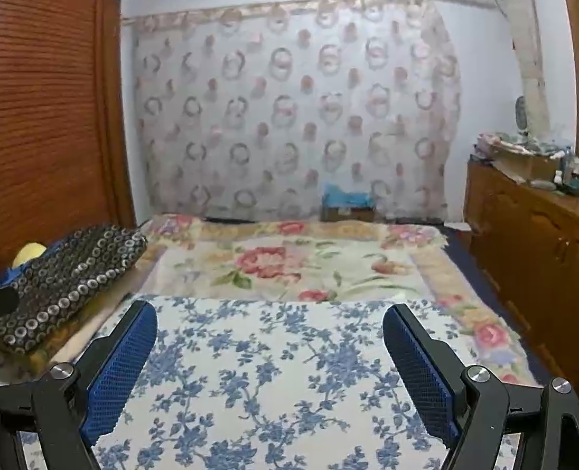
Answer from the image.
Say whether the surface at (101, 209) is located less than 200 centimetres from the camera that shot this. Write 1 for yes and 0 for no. 1
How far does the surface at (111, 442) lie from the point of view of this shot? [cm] 24.3
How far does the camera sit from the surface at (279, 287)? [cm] 105.9
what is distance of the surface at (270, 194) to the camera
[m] 2.217
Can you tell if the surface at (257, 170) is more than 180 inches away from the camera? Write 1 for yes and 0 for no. 0
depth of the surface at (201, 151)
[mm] 2157
